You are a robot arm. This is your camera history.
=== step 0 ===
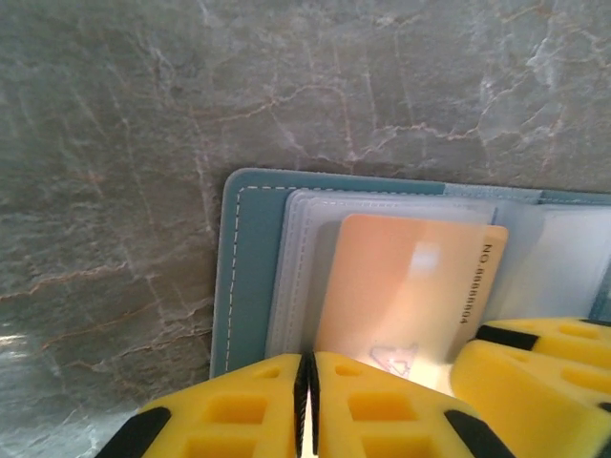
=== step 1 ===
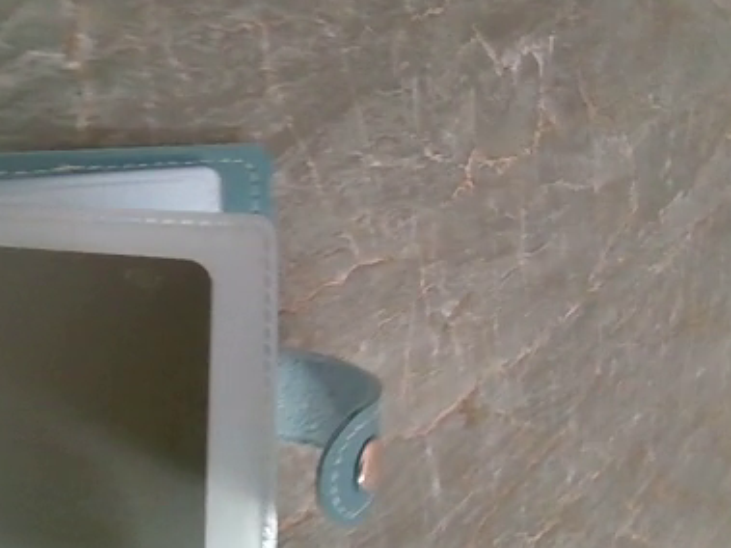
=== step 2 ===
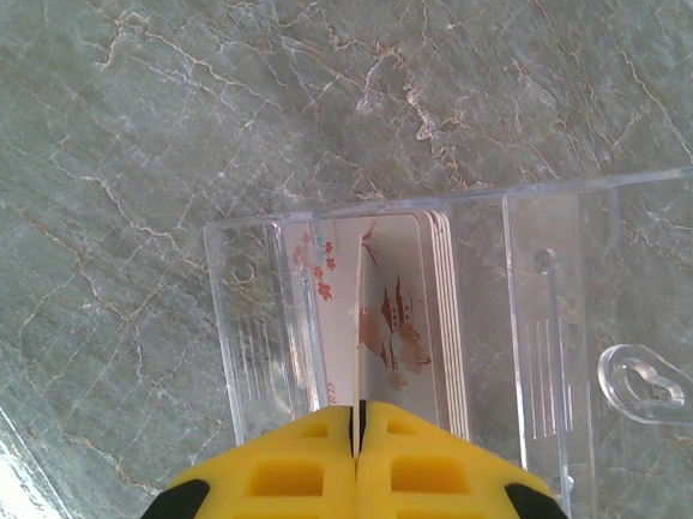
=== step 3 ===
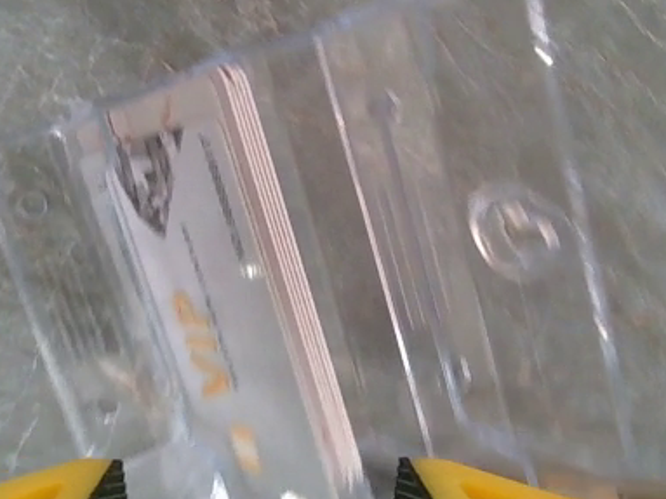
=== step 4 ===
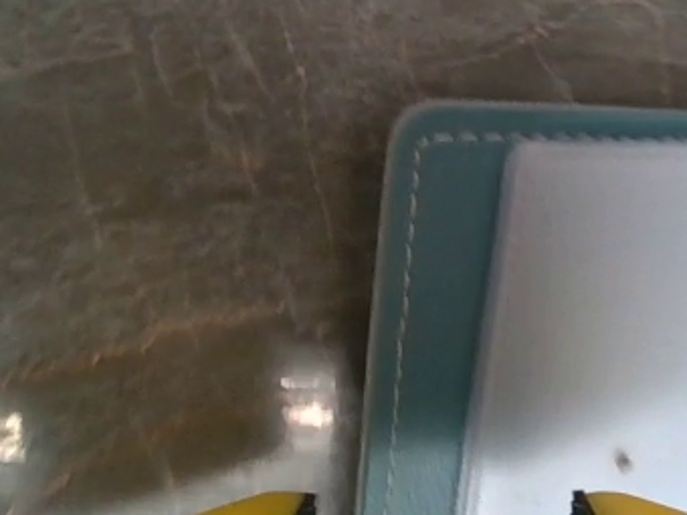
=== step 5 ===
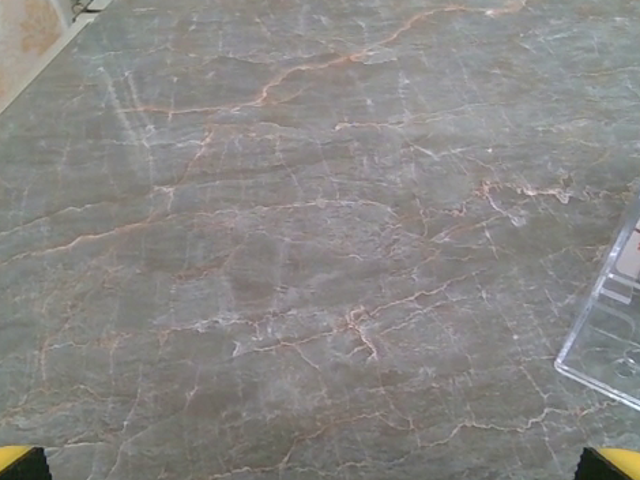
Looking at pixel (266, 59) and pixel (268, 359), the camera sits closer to pixel (268, 359).
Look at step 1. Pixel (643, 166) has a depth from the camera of 10.9 inches.
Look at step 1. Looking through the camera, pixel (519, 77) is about 8.2 inches away.
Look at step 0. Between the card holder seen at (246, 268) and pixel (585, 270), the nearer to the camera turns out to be the card holder seen at (246, 268).
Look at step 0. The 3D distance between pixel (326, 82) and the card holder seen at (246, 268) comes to 1.8 inches.
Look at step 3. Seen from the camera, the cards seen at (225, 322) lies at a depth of 5.6 inches.
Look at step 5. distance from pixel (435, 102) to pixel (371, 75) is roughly 1.7 inches
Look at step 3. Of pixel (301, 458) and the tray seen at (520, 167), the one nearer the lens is pixel (301, 458).
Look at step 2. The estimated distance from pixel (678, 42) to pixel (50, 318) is 10.7 inches.
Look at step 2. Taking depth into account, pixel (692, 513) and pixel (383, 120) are 9.5 inches apart.
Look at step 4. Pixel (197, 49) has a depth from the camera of 3.4 inches.
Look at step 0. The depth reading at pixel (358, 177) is 3.6 inches.
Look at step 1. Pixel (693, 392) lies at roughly 14.9 inches from the camera.
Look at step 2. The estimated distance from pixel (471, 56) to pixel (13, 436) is 8.3 inches.
